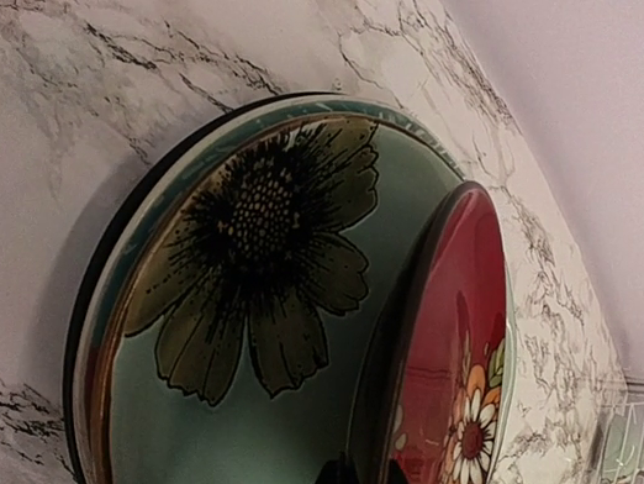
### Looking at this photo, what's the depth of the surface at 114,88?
12.3 cm

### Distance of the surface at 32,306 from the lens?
10.4 cm

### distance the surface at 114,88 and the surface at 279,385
11.1 cm

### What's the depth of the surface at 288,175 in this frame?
11.9 cm

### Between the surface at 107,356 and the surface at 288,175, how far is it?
6.9 cm

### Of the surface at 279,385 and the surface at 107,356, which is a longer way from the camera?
The surface at 279,385

